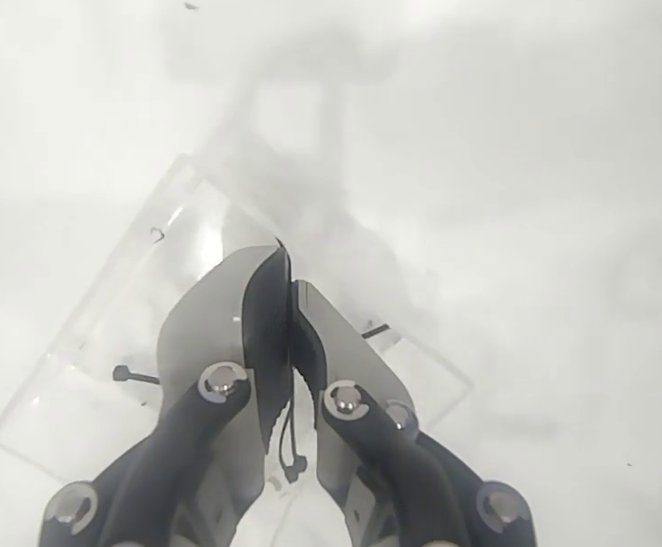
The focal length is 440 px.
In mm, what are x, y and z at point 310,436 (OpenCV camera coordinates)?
(-8, 63, 165)

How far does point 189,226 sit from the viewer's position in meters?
0.138

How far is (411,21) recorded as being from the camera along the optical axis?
13.0 cm

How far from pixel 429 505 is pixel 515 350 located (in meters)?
0.107

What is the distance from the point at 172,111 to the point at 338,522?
0.171 metres

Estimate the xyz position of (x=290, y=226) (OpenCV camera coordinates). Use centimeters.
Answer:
(-1.3, -1.5, 14.2)

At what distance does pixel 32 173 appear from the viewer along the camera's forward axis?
0.128m

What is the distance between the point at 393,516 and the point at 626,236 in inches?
5.31

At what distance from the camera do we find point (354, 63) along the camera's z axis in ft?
0.430

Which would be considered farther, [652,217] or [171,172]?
[652,217]

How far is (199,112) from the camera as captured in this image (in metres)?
0.129

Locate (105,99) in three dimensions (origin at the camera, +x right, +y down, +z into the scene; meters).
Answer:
(-0.067, -0.052, 0.125)

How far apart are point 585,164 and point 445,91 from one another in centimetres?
5.3

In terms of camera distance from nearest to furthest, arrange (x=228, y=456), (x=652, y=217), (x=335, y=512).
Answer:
(x=228, y=456), (x=652, y=217), (x=335, y=512)

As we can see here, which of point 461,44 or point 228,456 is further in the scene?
point 461,44

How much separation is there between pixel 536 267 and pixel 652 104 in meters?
0.062

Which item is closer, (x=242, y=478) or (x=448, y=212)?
(x=242, y=478)

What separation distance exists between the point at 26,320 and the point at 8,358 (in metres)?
0.018

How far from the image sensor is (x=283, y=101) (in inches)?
5.18

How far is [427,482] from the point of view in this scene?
7.6cm

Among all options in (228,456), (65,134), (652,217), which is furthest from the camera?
(652,217)

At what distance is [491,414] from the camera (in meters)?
0.172

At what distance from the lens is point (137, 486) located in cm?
6.9
